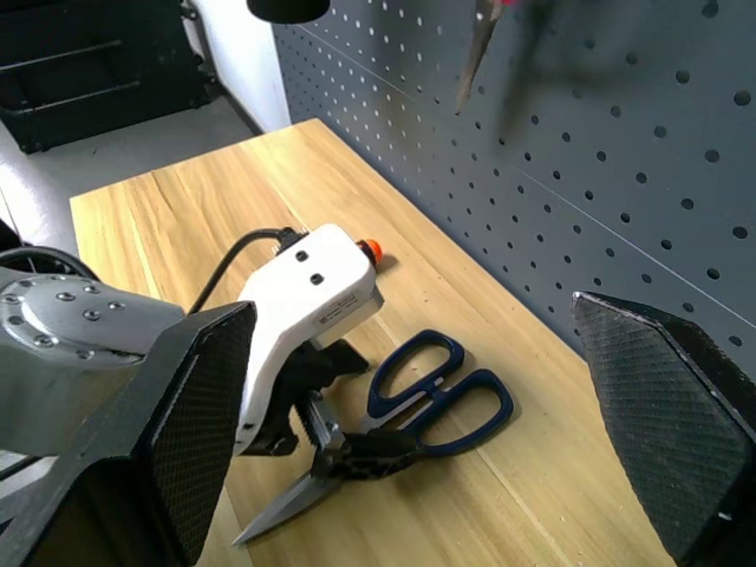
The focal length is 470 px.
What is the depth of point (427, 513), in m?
0.250
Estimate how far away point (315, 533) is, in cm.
24.3
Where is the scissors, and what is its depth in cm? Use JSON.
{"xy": [308, 489], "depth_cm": 25.0}
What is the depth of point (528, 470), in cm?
26.5
